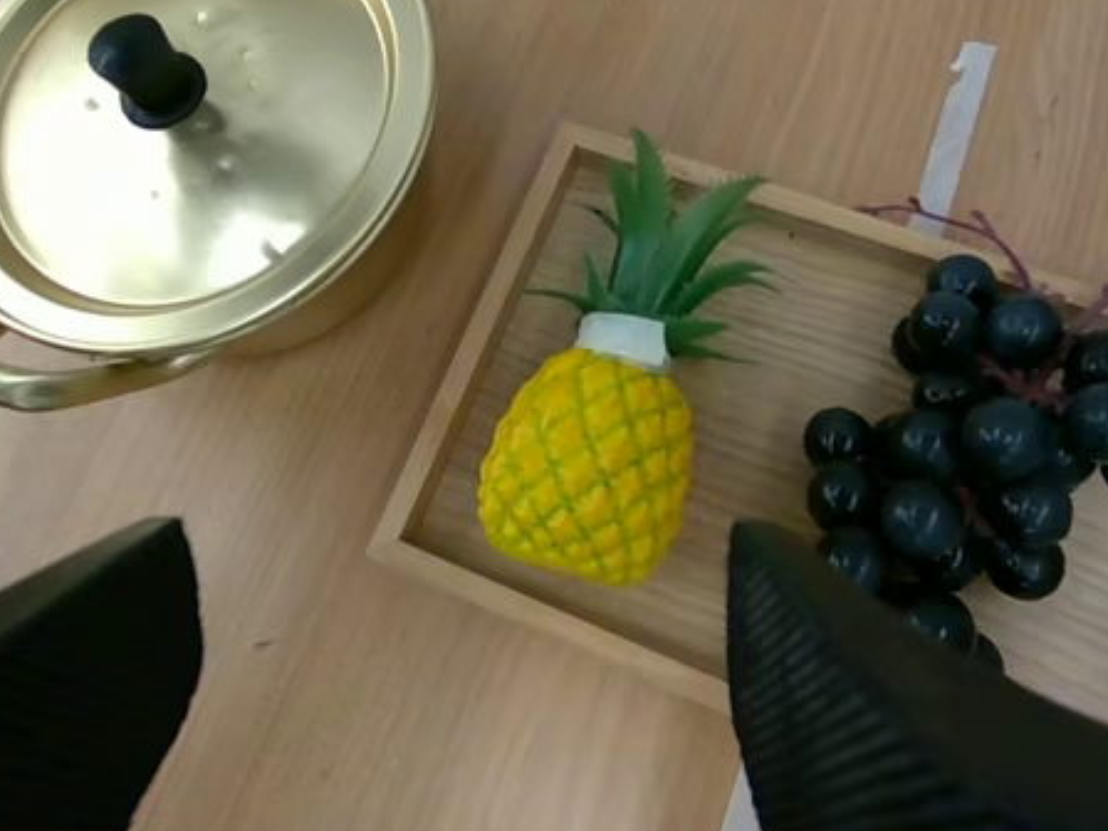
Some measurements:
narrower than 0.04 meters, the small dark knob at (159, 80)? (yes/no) Yes
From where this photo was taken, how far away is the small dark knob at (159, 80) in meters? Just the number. 0.281
